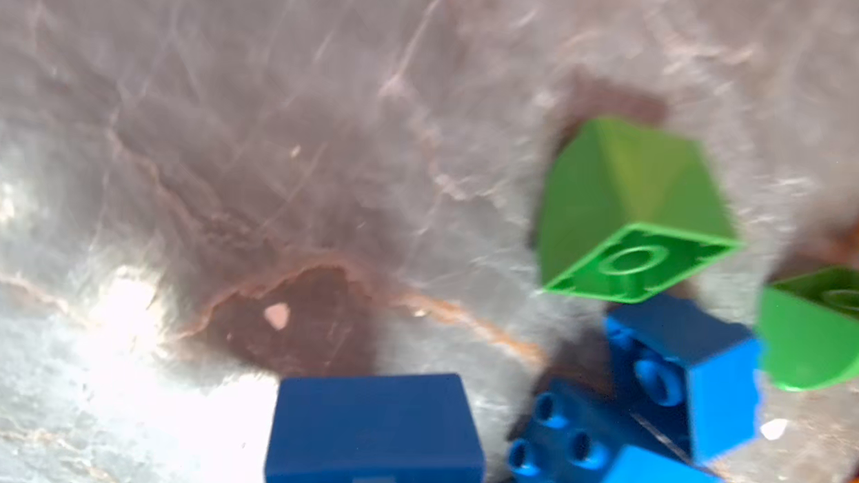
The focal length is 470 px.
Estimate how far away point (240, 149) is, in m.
0.10
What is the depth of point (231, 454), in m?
0.13
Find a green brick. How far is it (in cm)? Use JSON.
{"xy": [636, 220], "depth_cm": 9.7}
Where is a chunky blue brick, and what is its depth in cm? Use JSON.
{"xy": [374, 452], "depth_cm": 7.1}
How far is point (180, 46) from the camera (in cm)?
9.5
